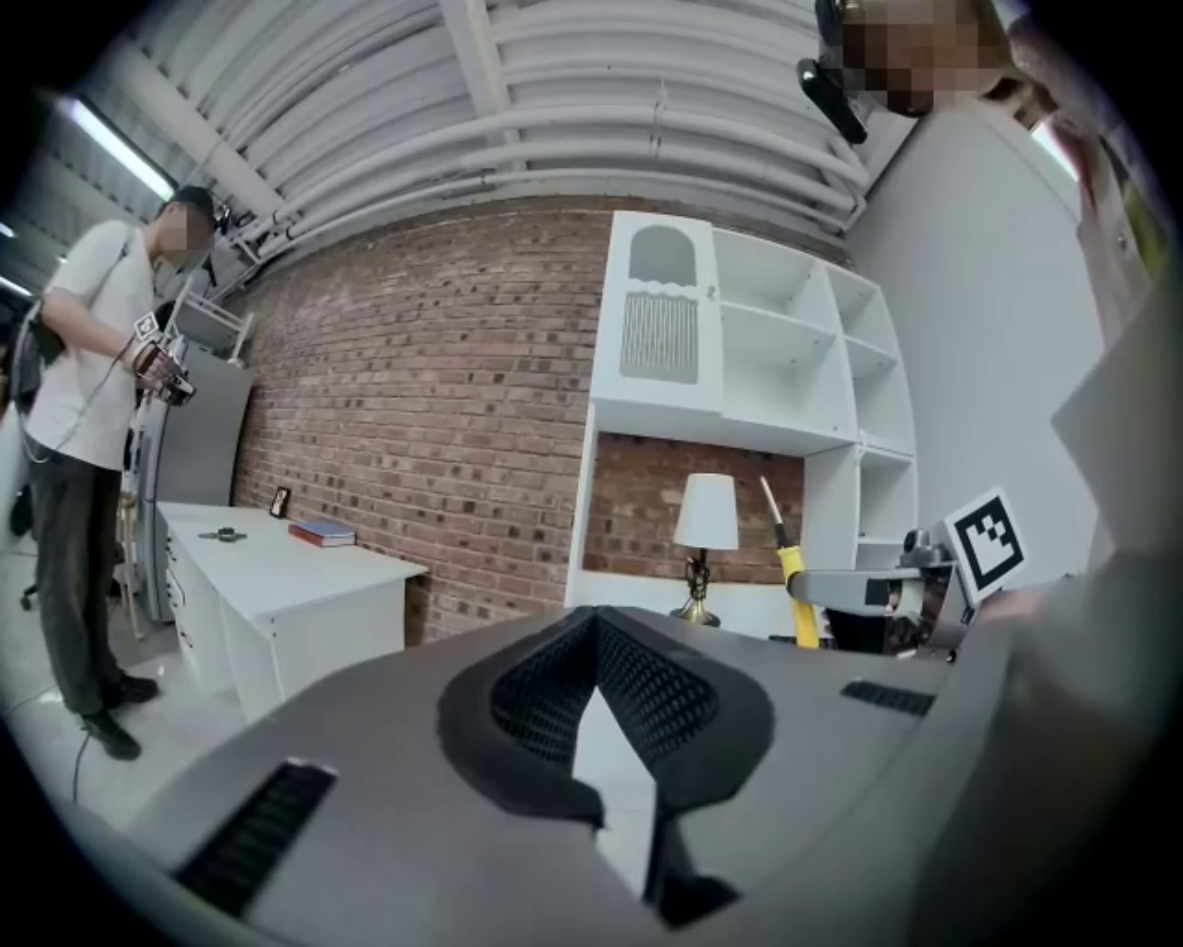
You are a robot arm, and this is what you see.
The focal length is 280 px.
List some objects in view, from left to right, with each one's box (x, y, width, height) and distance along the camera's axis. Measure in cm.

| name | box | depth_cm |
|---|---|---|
| white shelf cabinet | [588, 213, 329, 357] | 60.1 |
| white table lamp | [671, 474, 68, 153] | 60.4 |

